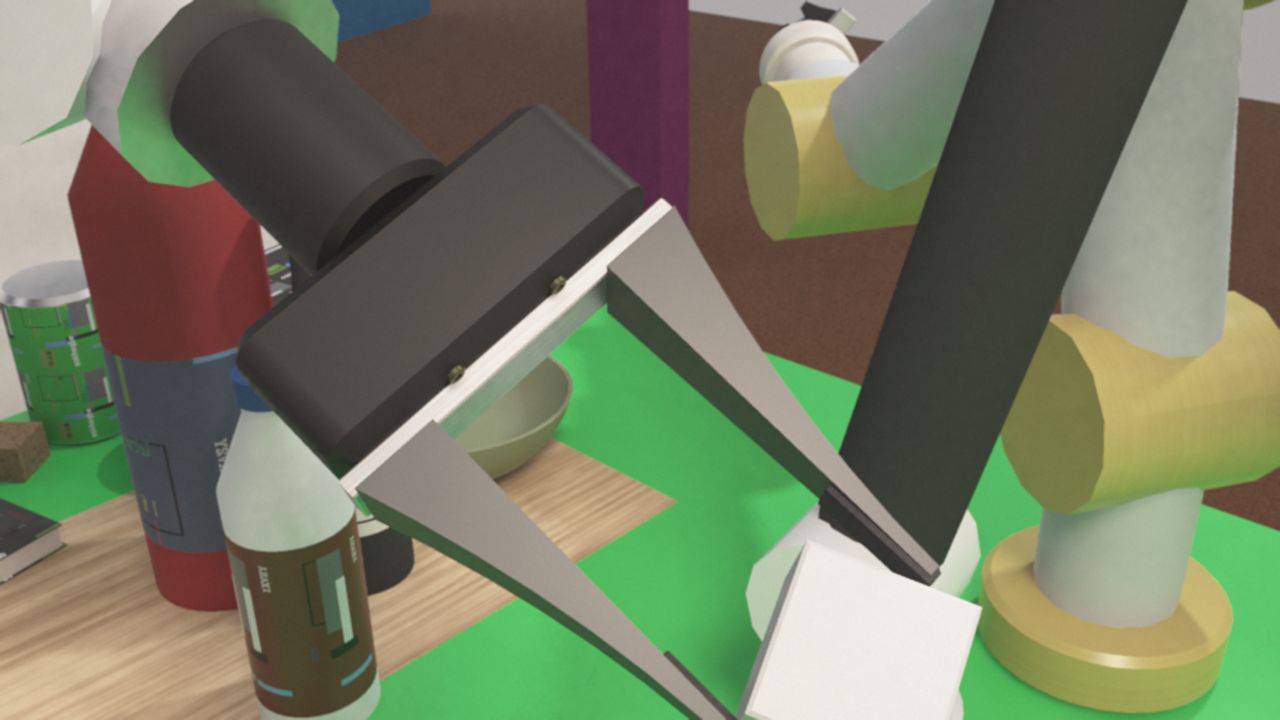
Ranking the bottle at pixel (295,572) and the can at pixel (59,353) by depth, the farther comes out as the can.
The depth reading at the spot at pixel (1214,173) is 54.7 cm.
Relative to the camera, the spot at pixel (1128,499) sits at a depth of 58.5 cm.
